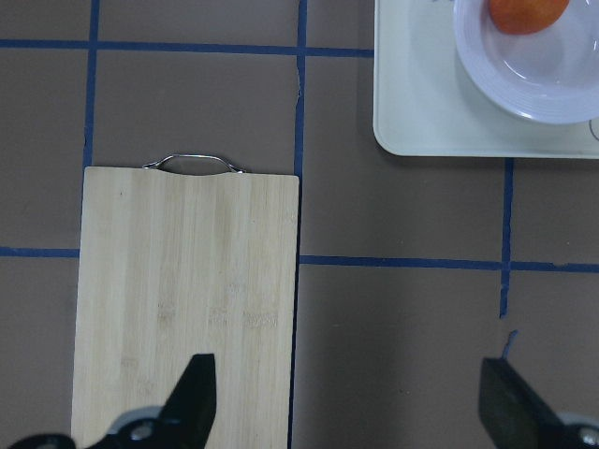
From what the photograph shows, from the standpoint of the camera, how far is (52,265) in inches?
19.57

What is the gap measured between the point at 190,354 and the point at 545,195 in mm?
438

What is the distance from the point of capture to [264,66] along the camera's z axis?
1.638 ft

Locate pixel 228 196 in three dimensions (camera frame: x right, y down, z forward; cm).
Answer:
(-8.2, -3.3, 48.7)

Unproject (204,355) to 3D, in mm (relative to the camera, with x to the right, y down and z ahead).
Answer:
(-32, 42, 142)

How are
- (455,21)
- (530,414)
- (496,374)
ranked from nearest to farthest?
(530,414) < (496,374) < (455,21)

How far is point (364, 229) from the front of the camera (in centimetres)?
49.4

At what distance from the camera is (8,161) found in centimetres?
50.0

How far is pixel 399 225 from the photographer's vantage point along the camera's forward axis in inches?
19.42

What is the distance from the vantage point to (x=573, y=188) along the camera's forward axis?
0.49 metres

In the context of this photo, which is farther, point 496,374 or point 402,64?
point 402,64

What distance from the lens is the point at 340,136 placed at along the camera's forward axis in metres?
0.50

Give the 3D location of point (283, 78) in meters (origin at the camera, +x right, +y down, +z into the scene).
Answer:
(-0.022, -0.170, 0.499)

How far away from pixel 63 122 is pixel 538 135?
1.786 ft

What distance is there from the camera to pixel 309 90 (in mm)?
498

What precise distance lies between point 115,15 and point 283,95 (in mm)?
216

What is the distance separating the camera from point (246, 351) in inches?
19.03

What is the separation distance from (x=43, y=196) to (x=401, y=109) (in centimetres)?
42.2

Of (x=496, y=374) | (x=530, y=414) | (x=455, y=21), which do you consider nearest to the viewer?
(x=530, y=414)

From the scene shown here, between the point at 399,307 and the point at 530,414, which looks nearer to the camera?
the point at 530,414

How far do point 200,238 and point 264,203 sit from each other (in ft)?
0.27

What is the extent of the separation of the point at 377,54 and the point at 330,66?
55mm
